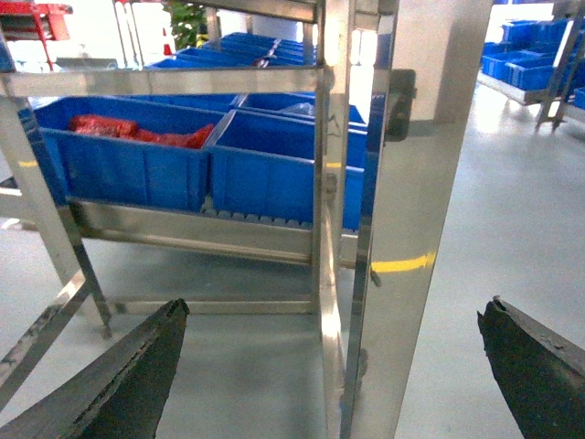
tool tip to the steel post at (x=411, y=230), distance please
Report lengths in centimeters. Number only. 10.1
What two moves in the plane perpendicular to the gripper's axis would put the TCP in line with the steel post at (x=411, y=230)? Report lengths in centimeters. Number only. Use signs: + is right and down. (4.7, 2.4)
